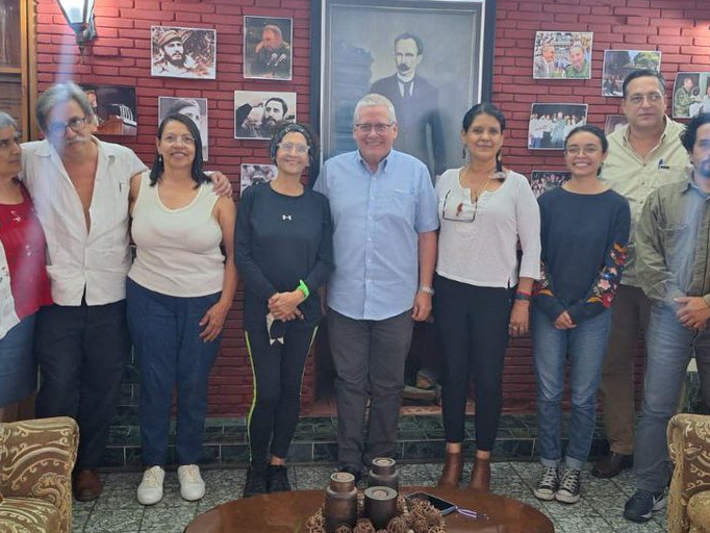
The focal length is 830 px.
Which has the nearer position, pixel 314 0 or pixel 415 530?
pixel 415 530

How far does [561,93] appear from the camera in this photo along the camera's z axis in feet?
15.0

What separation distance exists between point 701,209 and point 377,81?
184 cm

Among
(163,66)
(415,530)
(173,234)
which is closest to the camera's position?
(415,530)

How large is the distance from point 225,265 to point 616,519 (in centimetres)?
198

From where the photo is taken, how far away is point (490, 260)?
3.51 meters

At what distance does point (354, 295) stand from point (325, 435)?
3.30 ft

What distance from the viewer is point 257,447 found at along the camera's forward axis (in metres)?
3.62

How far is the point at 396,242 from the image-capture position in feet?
11.6

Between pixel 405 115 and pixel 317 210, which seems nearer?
pixel 317 210

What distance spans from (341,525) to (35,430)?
1029 millimetres

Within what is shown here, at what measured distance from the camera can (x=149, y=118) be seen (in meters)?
4.32

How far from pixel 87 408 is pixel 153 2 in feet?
6.78

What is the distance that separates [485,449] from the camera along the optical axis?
3.73m

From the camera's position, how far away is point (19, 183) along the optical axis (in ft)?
10.9

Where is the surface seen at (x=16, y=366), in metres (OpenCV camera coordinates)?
(-1.36, 0.40, 3.34)

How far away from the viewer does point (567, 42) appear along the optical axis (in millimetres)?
4520

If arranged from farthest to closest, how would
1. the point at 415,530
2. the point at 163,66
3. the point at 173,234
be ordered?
the point at 163,66, the point at 173,234, the point at 415,530

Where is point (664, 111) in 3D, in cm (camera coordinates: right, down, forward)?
(147, -74, 392)

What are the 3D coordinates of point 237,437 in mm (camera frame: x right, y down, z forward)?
(-585, 855, 4168)

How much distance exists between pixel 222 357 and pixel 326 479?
3.26 ft

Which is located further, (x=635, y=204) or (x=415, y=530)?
(x=635, y=204)

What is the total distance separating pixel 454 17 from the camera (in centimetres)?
445
